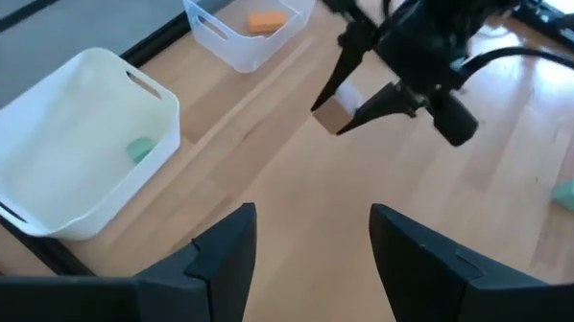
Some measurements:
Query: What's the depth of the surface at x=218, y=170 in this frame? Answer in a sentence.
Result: The surface at x=218, y=170 is at a depth of 403 mm.
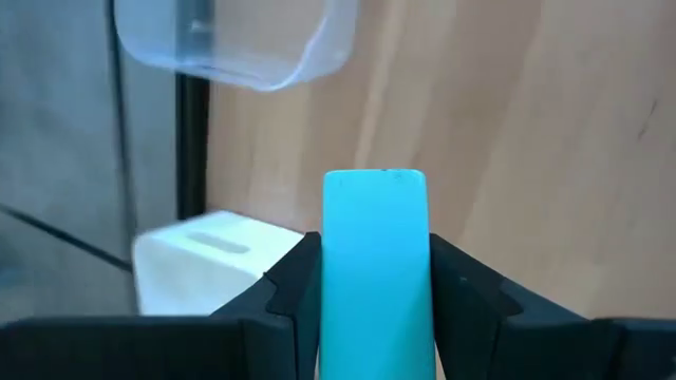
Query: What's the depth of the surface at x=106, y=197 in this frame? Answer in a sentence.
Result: The surface at x=106, y=197 is at a depth of 1622 mm.
